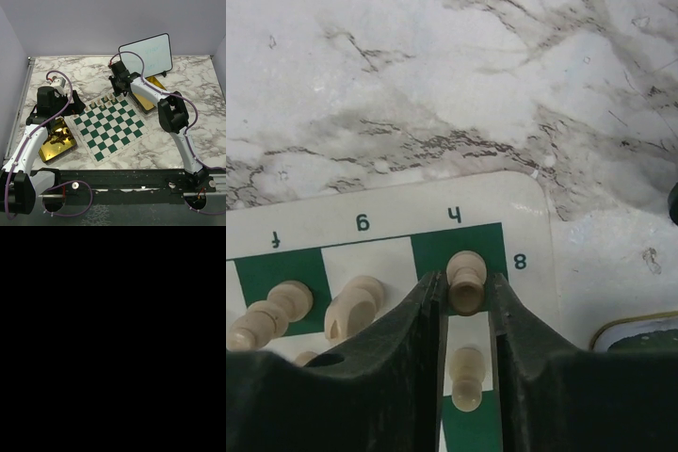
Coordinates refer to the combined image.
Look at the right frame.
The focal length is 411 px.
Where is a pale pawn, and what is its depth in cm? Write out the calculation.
Location: (466, 372)
Edges: (466, 346), (471, 410)
Size in pixels = √((471 - 466)² + (410 - 346)²) = 64 px
True size ≈ 2.6 cm
Distance = focal length · true size / size in pixels = 411 · 2.6 / 64 = 16.7 cm
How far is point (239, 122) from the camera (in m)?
0.159
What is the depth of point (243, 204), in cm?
16.5
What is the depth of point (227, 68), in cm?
15.5
